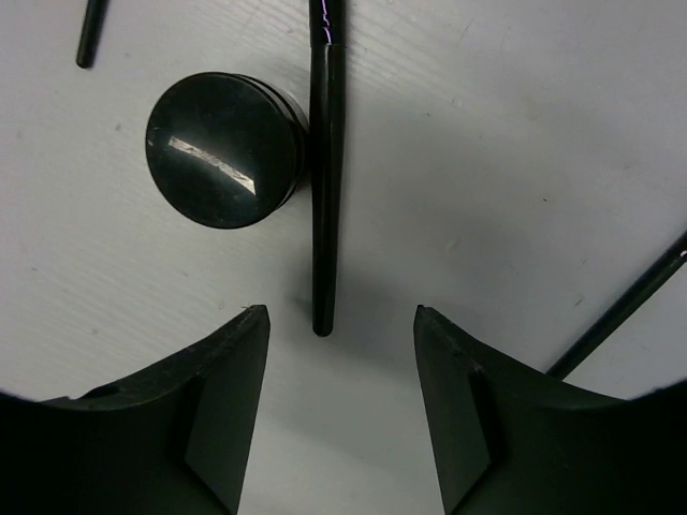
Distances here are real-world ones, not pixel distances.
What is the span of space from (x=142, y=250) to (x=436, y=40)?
131mm

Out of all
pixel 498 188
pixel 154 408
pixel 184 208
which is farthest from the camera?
pixel 498 188

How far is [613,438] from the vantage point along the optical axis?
0.144 feet

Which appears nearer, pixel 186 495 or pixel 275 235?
pixel 186 495

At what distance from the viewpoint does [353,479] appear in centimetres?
19.4

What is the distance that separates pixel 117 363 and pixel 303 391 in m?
0.083

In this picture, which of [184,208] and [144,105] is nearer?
[184,208]

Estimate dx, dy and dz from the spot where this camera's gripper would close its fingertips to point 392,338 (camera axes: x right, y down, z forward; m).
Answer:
(0.021, 0.012, 0.020)

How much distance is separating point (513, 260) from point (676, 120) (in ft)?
0.219

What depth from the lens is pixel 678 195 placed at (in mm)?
143

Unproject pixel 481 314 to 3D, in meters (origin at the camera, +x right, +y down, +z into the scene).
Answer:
(0.055, 0.023, 0.163)

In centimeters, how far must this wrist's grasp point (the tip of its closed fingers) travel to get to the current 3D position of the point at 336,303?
1.7

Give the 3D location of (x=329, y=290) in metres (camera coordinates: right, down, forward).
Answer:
(-0.004, 0.013, 0.160)

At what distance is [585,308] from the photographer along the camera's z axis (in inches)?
6.24

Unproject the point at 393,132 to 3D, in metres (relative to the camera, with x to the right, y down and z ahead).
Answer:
(0.018, -0.042, 0.144)

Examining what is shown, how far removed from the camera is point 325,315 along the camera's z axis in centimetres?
16.3

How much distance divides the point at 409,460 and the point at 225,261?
12.0 centimetres

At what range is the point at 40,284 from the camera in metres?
0.175

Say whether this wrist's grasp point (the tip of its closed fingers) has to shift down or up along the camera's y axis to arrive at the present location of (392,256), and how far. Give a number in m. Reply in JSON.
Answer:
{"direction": "up", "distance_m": 0.020}

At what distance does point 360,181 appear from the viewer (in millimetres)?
150

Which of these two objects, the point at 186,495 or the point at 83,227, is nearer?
the point at 186,495

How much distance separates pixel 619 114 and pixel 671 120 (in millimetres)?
16

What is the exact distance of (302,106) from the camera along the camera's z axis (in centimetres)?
14.3

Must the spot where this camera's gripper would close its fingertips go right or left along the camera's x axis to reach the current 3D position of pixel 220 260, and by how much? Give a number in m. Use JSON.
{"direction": "left", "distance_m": 0.046}

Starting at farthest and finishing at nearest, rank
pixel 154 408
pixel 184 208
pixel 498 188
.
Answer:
pixel 498 188 → pixel 184 208 → pixel 154 408

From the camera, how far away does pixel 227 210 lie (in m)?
0.124

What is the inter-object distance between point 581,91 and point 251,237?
0.403 ft
